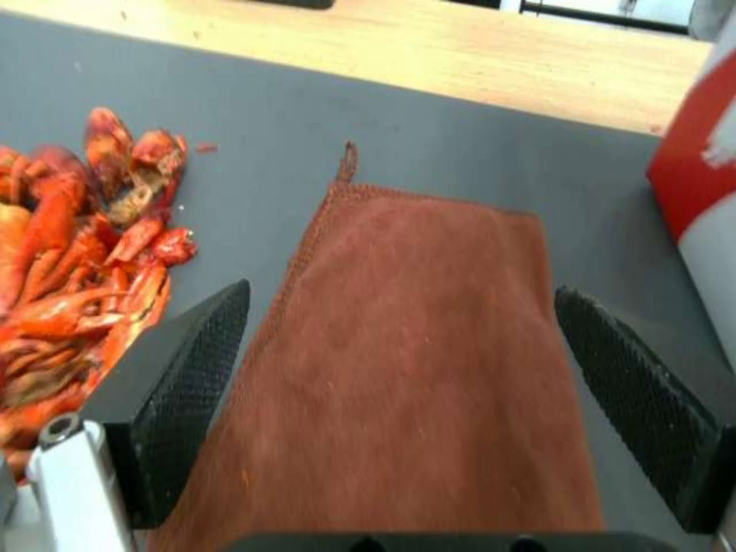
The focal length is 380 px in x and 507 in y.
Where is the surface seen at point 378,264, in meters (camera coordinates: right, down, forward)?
(0.006, -0.006, 0.189)

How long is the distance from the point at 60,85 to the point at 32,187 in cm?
17.0

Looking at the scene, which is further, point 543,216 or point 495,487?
point 543,216

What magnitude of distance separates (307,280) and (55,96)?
0.256 m

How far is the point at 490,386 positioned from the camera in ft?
0.504

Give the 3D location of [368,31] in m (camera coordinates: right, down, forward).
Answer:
(0.001, -0.210, 0.421)

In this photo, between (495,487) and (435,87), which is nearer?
(495,487)

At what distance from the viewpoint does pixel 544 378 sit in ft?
0.515

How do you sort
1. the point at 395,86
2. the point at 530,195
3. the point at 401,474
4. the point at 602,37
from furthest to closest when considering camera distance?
the point at 602,37, the point at 395,86, the point at 530,195, the point at 401,474

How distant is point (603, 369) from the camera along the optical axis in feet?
0.331

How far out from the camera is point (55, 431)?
6.8cm

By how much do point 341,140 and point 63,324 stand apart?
0.624ft

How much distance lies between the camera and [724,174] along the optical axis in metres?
0.197

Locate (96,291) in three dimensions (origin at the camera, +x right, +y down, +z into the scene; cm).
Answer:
(-11.7, 0.4, 16.1)

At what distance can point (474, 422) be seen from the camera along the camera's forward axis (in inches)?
5.68

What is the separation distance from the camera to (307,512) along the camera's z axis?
0.125 meters

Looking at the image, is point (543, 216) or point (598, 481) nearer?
point (598, 481)

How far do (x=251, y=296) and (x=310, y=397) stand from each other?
0.064 metres

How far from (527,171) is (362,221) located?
0.468ft

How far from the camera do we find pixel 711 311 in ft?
0.652

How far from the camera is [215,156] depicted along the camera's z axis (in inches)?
10.13

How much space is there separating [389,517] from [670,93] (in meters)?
0.448

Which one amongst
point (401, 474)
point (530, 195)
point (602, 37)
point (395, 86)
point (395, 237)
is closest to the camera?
point (401, 474)
